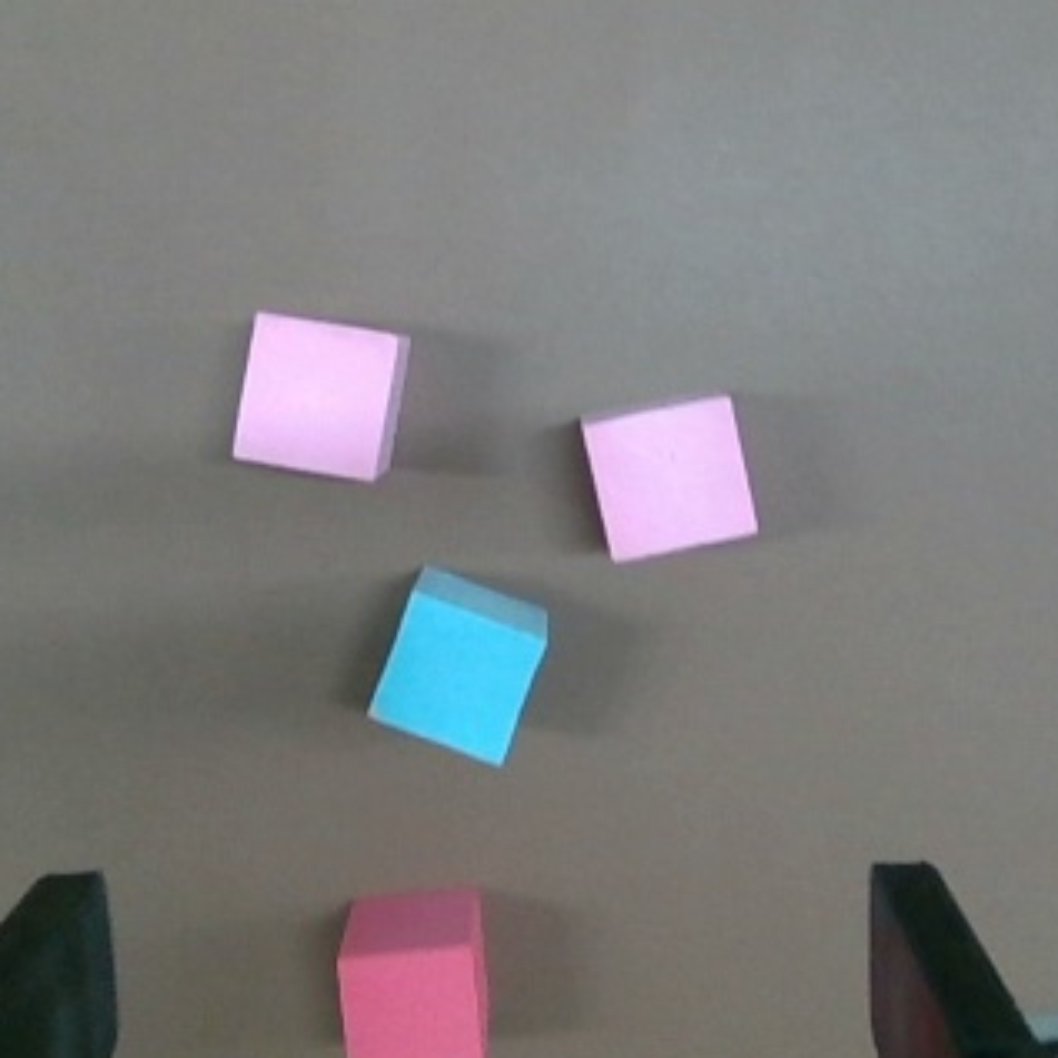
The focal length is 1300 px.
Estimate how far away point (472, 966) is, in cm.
54.9
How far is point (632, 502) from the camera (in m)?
0.539
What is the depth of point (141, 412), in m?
0.595
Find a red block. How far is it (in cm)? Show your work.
Position in the image: (408, 986)
Opposite edges: (337, 995), (487, 983)
Span in the image = sqrt((487 - 337)^2 + (995 - 983)^2) = 150 px
Actual span: about 6.4 cm
Distance from the camera = focal length * actual span / span in the image = 1300 * 6.4 / 150 = 55.5 cm
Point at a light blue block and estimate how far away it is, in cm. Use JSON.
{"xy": [458, 665], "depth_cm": 54.6}
